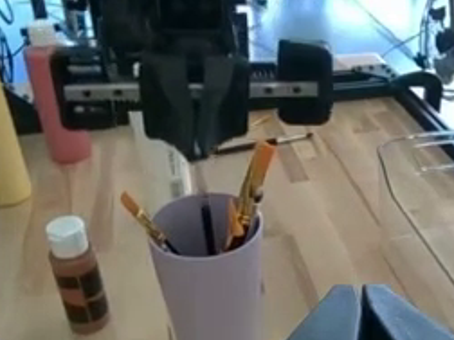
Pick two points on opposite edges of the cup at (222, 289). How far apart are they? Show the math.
Actual size ≈ 6.8 cm
Edges: (161, 289), (260, 289)
Size in the image = 260 − 161 = 99 px
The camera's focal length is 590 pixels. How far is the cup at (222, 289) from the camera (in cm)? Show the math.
Depth = focal length × actual size / size in the image = 590 × 6.8 / 99 = 40.5 cm
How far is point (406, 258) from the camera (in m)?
0.566
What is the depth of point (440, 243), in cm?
58.6
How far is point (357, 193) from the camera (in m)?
0.658
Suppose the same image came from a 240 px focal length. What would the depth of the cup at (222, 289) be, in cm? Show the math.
Depth = focal length × actual size / size in the image = 240 × 6.8 / 99 = 16.5 cm
